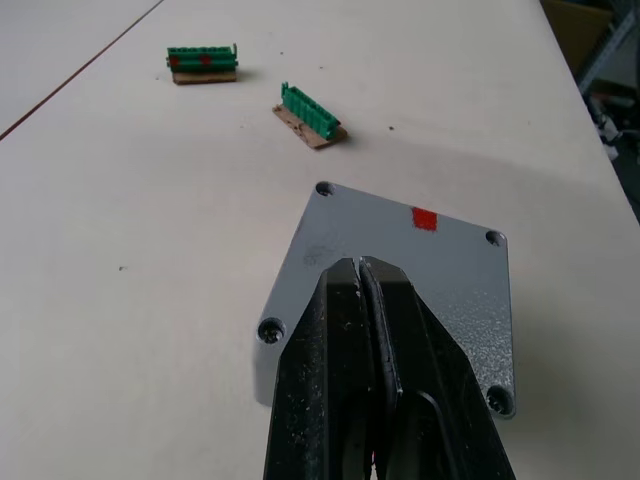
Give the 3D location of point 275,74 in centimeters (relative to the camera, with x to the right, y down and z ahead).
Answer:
(-3.4, -12.3, 29.2)

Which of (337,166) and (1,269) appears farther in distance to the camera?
(337,166)

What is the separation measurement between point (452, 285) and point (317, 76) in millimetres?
225

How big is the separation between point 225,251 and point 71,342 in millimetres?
73

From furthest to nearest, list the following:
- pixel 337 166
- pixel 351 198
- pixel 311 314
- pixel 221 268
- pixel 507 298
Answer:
1. pixel 337 166
2. pixel 221 268
3. pixel 351 198
4. pixel 507 298
5. pixel 311 314

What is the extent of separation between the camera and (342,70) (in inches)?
12.16

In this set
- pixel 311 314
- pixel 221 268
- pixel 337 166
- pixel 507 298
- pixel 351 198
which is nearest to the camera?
pixel 311 314

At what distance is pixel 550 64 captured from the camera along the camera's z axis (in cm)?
37.2

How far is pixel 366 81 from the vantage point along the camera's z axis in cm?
30.4

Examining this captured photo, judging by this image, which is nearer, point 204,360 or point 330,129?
point 204,360

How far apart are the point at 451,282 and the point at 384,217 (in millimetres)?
34

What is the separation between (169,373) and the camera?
5.98 inches

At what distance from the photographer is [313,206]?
5.71 inches

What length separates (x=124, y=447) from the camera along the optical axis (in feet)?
0.441

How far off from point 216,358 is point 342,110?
191 mm

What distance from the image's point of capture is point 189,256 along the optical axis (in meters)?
0.186

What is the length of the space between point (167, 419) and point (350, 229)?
0.314 ft

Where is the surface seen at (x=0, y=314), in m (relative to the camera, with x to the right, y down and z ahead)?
(-0.128, 0.030, 0.156)

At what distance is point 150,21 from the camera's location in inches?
12.46

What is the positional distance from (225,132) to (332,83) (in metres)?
0.099

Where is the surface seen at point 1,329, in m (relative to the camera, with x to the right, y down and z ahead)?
(-0.125, 0.035, 0.153)

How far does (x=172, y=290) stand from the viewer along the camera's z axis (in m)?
0.174

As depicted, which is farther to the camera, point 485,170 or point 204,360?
point 485,170
